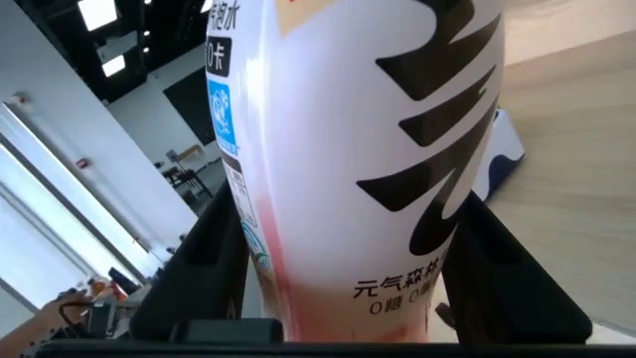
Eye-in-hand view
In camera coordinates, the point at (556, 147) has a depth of 14 in.
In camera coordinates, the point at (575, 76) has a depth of 18 in.
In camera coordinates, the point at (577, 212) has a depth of 11 in.
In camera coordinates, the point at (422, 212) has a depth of 3 in.
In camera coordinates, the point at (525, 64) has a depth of 24 in.
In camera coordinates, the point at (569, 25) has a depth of 21 in.
